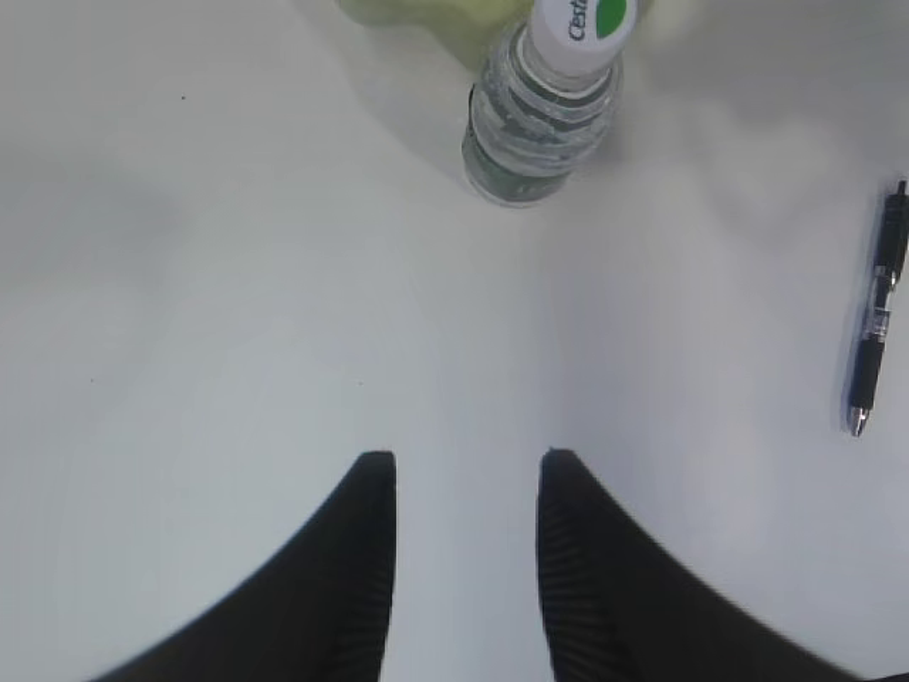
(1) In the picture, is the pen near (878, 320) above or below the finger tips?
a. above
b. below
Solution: a. above
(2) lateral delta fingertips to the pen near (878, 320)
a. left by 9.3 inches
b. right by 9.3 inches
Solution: b. right by 9.3 inches
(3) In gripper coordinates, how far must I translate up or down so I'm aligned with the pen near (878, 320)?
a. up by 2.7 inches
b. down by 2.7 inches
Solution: b. down by 2.7 inches
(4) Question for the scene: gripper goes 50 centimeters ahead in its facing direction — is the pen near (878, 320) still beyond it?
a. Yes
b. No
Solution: b. No
